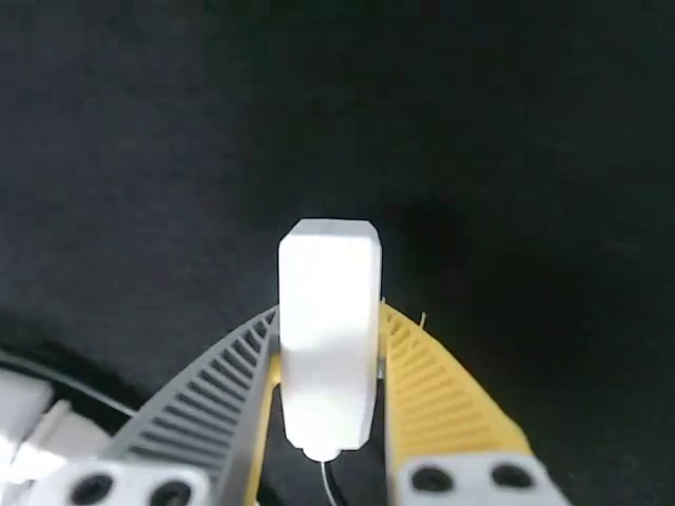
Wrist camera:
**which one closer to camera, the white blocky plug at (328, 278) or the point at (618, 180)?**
The white blocky plug at (328, 278).

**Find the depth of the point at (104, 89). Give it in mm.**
124 millimeters.

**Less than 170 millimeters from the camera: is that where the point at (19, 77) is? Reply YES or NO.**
YES.

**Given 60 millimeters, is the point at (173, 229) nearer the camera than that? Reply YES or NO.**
NO.

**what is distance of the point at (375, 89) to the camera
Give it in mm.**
122 millimeters.

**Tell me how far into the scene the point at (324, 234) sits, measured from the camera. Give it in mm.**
102 millimeters.

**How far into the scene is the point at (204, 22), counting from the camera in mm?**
119 millimeters.

